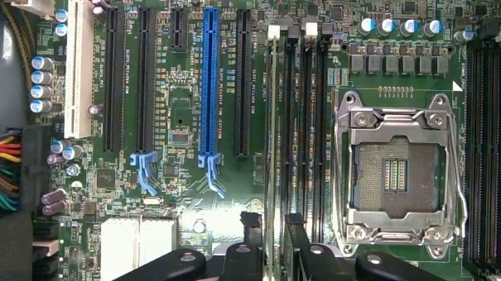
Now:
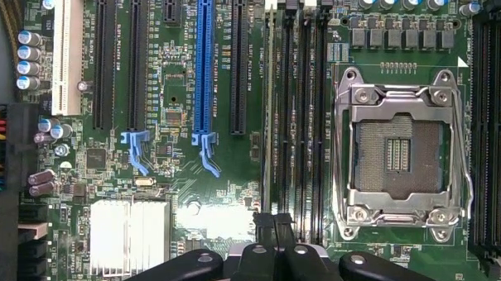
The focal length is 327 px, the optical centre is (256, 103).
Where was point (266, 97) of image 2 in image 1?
[269, 120]
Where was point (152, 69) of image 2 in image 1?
[160, 93]
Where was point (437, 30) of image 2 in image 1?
[433, 56]
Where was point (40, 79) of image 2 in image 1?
[52, 102]
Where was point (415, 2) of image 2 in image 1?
[411, 29]
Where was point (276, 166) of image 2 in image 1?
[279, 186]
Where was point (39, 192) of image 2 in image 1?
[51, 212]
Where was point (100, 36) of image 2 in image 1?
[110, 62]
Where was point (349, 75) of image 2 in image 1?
[348, 99]
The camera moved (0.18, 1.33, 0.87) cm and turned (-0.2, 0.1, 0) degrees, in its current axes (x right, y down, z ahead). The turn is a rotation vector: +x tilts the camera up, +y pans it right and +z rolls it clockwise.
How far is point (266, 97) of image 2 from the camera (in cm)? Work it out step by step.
Match in image 1: (269, 120)
Lens distortion: small
Corrected for the turn = (269, 120) rotated by (0.2, -0.1, 0) degrees = (268, 119)
Shift in y = 119 - 97 = 22 px
Pixels from centre = 119 - 103 = 16 px
Depth = (focal length * move down - pixels from centre * move ahead) / shift = (327 * 1.33 - 16 * 0.87) / 22 = (434.91 - 13.92) / 22 = 420.99 / 22 = 19.1 cm
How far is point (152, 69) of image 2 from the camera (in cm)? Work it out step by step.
Match in image 1: (160, 93)
Lens distortion: small
Corrected for the turn = (160, 93) rotated by (0.2, -0.1, 0) degrees = (159, 92)
Shift in y = 92 - 69 = 23 px
Pixels from centre = 92 - 103 = -11 px
Depth = (focal length * move down - pixels from centre * move ahead) / shift = (327 * 1.33 - (-11) * 0.87) / 23 = (434.91 - (-9.57)) / 23 = 444.48 / 23 = 19.3 cm
